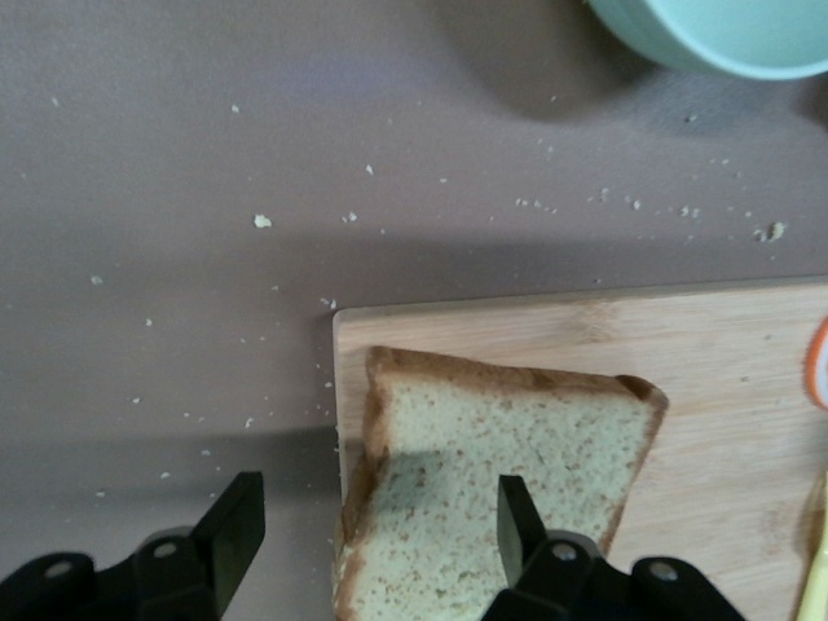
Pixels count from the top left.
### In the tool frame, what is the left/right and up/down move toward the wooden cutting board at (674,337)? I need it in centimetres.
11.7 cm right / 4.5 cm up

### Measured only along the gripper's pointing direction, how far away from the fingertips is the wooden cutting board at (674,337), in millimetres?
44 mm

